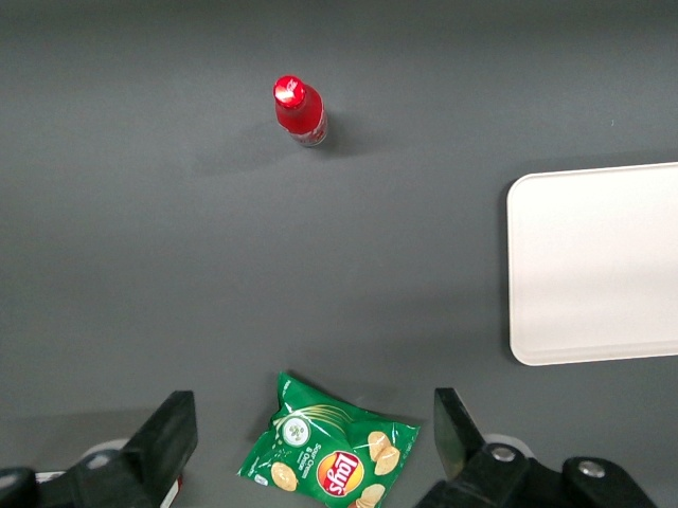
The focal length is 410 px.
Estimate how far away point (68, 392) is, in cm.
59.1
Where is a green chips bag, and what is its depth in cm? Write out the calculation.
Position in the image: (328, 450)
Opposite edges: (270, 427), (395, 478)
Span in the image = √((395 − 270)² + (478 − 427)²) = 135 px
Physical span ≈ 17.7 cm
Depth = focal length × physical span / span in the image = 410 × 17.7 / 135 = 53.8 cm
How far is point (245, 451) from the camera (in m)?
0.608
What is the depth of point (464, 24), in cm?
52.5
